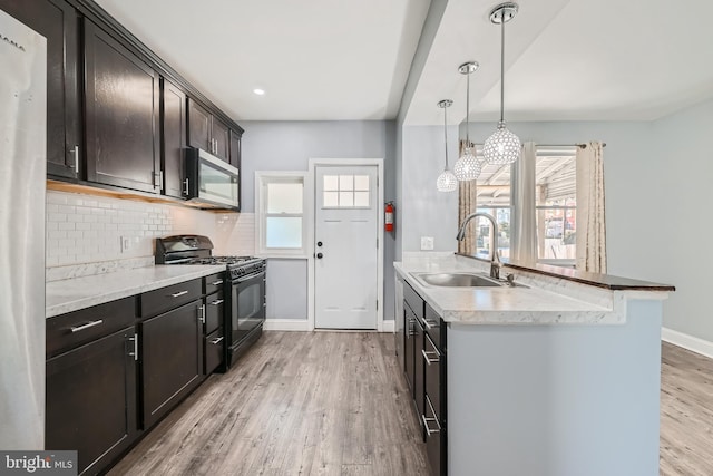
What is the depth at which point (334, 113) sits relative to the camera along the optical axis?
3.49 metres

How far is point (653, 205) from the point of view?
3.62 metres

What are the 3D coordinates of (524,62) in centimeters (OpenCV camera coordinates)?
(139, -145, 248)

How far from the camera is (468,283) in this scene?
216 cm

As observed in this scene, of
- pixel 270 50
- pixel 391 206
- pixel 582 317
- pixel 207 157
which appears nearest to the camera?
pixel 582 317

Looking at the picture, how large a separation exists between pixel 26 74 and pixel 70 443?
4.62 feet

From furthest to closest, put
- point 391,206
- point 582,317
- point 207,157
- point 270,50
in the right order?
point 391,206 → point 207,157 → point 270,50 → point 582,317

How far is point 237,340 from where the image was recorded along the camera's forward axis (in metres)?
2.75

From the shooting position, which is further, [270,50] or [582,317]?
[270,50]

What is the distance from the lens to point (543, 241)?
391 cm

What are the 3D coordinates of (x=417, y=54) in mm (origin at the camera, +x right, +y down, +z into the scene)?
(459, -1389, 2252)

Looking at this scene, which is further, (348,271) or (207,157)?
(348,271)

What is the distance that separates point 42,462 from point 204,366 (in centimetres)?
130

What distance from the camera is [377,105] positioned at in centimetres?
327

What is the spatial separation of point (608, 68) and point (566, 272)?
225cm

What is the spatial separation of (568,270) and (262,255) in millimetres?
3158

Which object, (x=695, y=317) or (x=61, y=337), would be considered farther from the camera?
(x=695, y=317)

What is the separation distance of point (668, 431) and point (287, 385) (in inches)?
101

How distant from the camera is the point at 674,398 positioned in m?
2.23

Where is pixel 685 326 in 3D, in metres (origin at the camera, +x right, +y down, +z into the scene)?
(3.63, 0.97, 3.29)

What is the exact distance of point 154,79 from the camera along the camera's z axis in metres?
2.23

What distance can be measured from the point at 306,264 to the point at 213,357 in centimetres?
156

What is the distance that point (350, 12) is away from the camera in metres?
1.88
